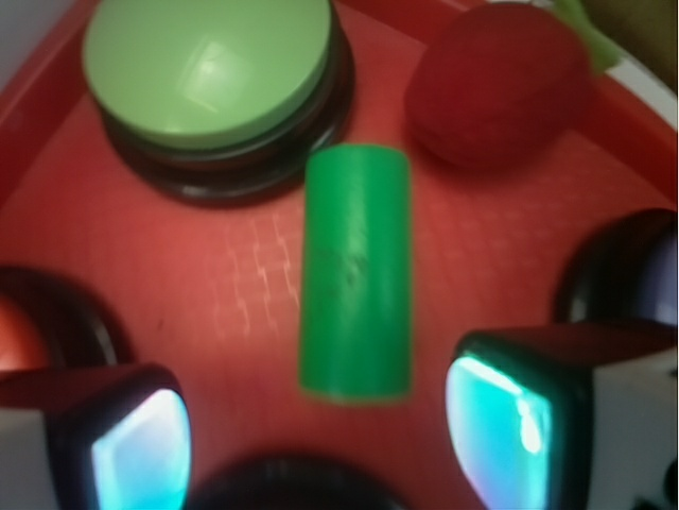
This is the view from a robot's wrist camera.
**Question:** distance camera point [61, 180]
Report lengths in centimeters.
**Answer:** That's 12.0 centimeters.

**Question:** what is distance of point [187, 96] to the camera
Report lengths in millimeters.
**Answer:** Maybe 92 millimeters.

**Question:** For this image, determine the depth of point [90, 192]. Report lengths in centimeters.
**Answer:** Roughly 12.0 centimeters from the viewpoint.

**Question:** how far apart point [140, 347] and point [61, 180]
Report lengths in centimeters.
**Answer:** Roughly 6.8 centimeters in a straight line.

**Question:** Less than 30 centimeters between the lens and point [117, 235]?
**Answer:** yes

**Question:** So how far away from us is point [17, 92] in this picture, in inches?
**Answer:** Depth: 4.3 inches.

